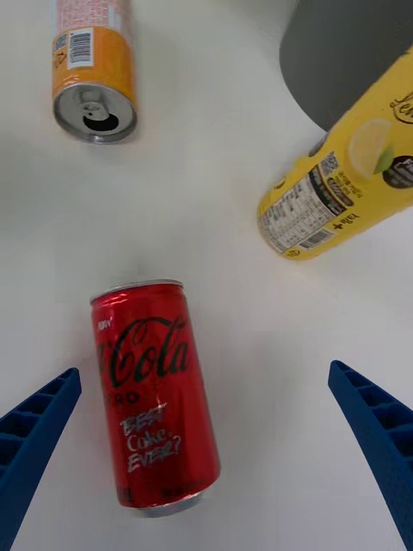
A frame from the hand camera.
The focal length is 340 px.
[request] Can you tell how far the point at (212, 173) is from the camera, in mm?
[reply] 265 millimeters
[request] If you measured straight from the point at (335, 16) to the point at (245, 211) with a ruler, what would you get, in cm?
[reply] 16.2 centimeters
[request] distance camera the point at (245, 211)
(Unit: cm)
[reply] 26.5 centimeters
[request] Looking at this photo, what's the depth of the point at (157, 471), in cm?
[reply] 14.7 centimeters
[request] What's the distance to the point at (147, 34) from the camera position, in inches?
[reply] 11.2 inches
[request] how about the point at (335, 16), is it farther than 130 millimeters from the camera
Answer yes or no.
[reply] yes
